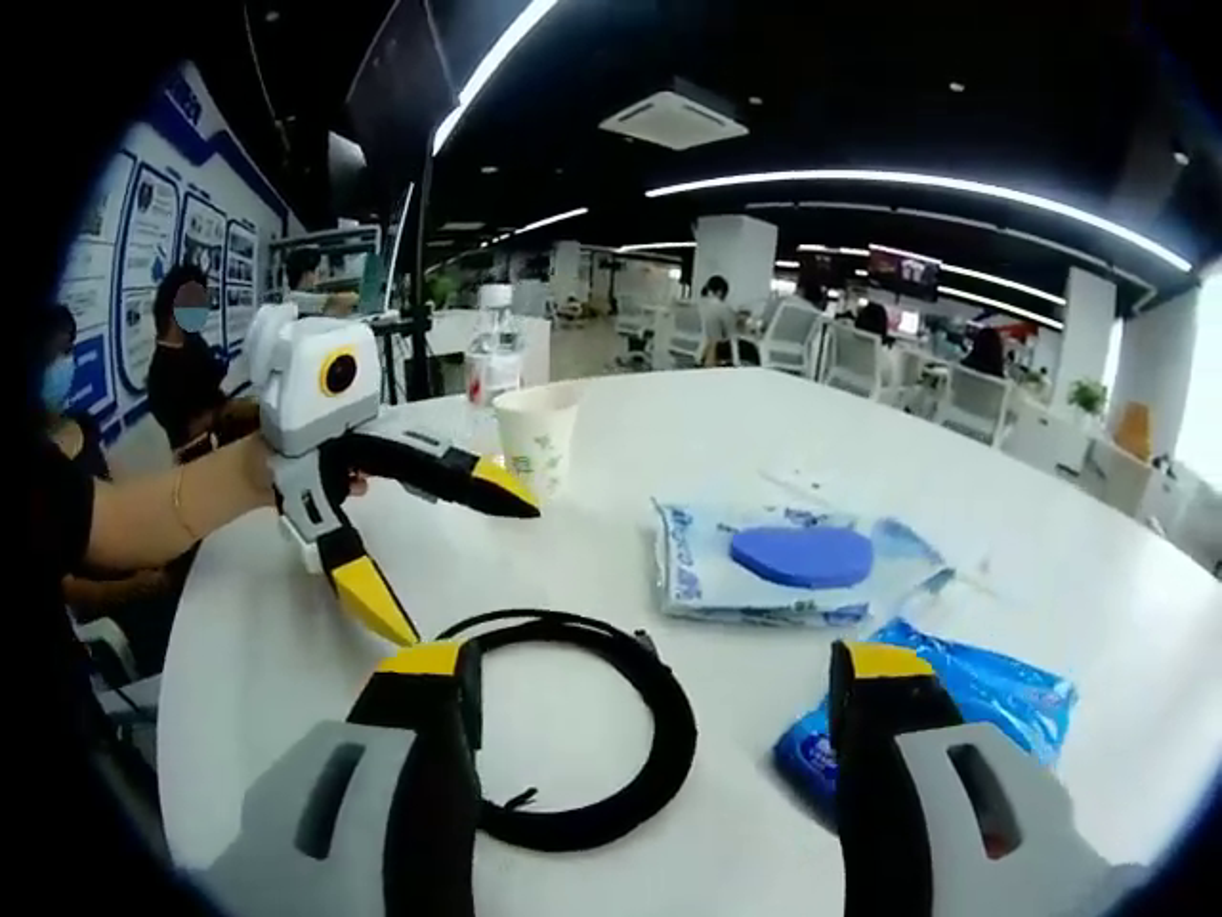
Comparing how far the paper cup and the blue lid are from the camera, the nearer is the blue lid.
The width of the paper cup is 5.7 centimeters.
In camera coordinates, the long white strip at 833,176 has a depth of 293.7 centimeters.
